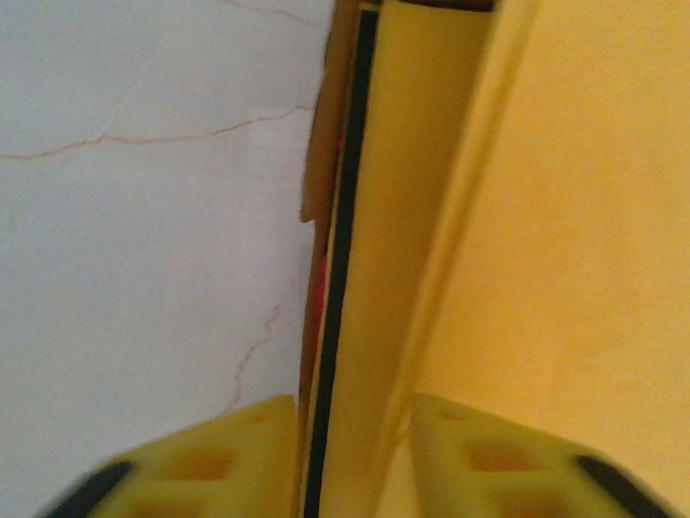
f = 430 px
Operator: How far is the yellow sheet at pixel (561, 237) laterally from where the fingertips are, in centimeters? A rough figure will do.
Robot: Right 6 cm
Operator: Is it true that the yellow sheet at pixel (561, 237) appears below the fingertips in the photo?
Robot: No
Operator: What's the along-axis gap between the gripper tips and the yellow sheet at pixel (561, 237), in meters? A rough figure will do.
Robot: About 0.05 m
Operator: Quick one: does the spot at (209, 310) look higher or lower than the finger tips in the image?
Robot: Higher
